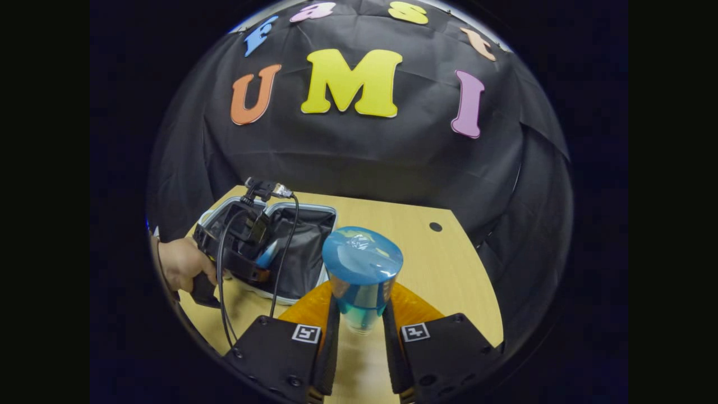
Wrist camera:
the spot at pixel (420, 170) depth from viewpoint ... 71.2 cm.
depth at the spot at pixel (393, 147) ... 65.3 cm.
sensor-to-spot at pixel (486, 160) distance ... 65.6 cm.
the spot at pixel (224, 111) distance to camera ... 61.1 cm.
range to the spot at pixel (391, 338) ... 7.0 cm.
